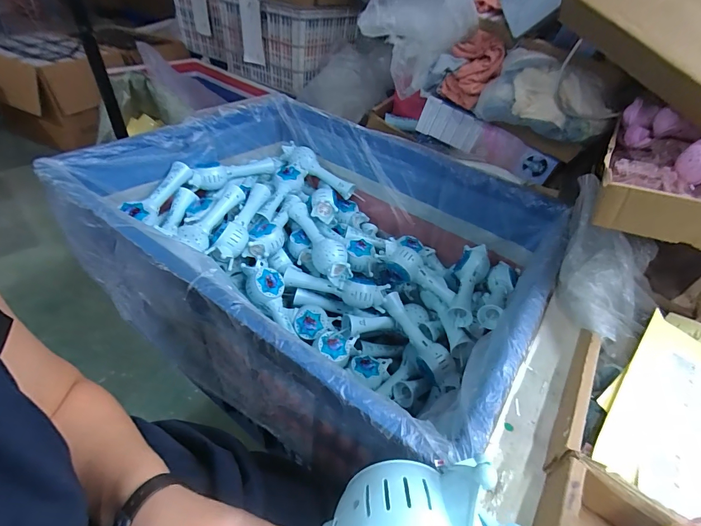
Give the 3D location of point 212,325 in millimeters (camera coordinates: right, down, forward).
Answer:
(-203, 92, 524)

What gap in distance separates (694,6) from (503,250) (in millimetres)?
486

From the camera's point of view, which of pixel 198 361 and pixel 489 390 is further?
pixel 198 361

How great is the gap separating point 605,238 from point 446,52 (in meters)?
0.577

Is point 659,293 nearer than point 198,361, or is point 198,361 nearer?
point 659,293

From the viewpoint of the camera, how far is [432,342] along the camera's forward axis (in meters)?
0.723

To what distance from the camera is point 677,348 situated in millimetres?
402

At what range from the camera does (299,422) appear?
1.635ft

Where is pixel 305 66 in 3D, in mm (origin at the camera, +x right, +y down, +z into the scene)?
(-224, -977, 1773)

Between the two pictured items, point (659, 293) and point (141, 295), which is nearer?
point (659, 293)

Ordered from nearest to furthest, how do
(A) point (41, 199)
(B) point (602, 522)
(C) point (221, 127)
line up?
(B) point (602, 522) → (C) point (221, 127) → (A) point (41, 199)

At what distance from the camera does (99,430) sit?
298 millimetres

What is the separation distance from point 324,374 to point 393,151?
63.5 cm

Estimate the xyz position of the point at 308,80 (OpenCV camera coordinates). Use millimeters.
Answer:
(-214, -923, 1804)

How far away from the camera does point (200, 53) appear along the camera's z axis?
219.4 centimetres

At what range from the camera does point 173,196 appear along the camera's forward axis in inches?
31.57

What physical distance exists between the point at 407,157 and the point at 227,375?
0.610 meters

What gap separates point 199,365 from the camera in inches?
24.17

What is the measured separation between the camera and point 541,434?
386 mm

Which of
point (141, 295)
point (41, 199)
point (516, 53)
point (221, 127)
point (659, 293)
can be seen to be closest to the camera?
point (659, 293)

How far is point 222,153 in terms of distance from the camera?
2.915 feet

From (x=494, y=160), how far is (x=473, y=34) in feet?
0.890

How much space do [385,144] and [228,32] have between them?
151.8 cm
